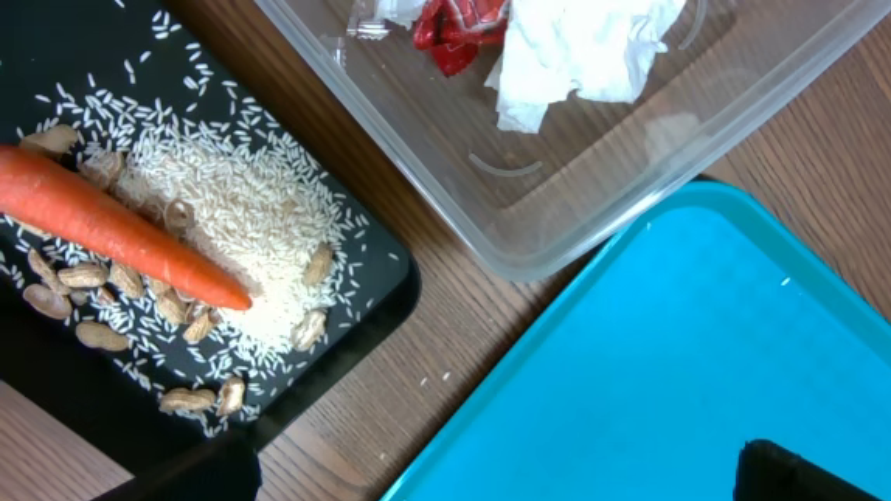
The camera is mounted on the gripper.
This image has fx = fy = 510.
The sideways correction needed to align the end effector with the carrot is 8.0 inches to the left.
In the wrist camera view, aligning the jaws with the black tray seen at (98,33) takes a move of 7.4 inches to the left and 2.9 inches up.
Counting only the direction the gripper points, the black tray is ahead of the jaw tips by 7.6 inches.
